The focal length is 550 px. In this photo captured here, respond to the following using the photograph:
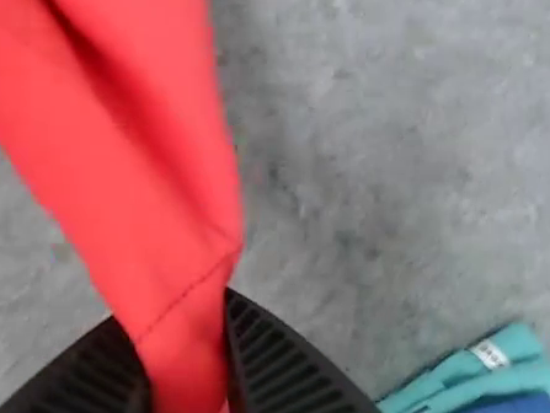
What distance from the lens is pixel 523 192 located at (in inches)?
11.82

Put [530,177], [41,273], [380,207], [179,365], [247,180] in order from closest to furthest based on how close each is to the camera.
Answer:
[179,365], [41,273], [247,180], [380,207], [530,177]

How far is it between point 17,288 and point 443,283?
0.202 metres

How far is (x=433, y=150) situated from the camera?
276 millimetres

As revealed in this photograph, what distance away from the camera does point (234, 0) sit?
0.752 feet

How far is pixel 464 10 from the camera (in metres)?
0.271

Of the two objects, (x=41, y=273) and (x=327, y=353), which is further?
(x=327, y=353)

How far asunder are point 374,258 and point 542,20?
147mm

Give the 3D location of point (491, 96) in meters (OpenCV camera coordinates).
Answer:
(0.107, -0.055, 0.284)

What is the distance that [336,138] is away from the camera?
256mm

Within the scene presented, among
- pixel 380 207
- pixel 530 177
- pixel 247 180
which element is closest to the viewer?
pixel 247 180

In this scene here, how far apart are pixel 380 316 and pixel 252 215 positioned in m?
0.086

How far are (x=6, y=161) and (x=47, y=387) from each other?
139 millimetres

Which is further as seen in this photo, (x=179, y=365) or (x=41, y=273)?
(x=41, y=273)

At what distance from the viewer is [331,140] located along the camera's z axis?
255mm

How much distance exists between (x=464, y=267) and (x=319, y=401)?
0.720ft

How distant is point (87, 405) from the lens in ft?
0.294

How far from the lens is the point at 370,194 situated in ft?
0.875

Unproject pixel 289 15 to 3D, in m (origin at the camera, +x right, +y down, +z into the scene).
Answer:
(0.006, -0.082, 0.239)

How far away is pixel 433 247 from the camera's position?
11.19 inches

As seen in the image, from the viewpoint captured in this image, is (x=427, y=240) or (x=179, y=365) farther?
(x=427, y=240)

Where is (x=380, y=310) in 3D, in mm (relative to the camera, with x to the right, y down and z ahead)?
(52, 51, 278)

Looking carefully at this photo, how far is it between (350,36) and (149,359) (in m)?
0.188
